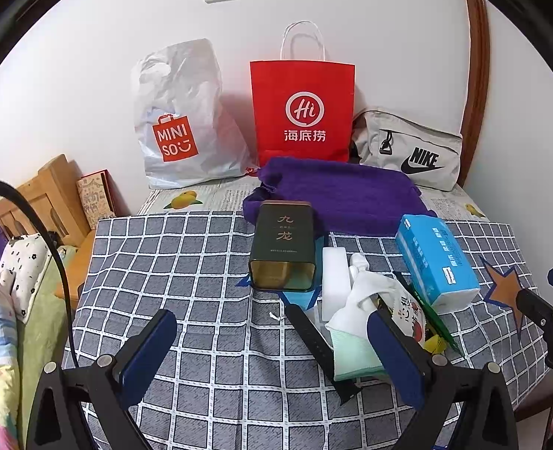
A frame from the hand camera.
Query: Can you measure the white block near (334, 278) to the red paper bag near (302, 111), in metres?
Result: 0.387
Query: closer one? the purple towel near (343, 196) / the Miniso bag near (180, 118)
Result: Miniso bag
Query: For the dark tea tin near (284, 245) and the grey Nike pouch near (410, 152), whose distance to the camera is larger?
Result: grey Nike pouch
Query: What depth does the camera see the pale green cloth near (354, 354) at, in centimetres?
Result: 19.0
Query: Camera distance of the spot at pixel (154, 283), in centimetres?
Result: 30.0
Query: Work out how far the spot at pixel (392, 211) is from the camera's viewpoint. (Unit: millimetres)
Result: 422
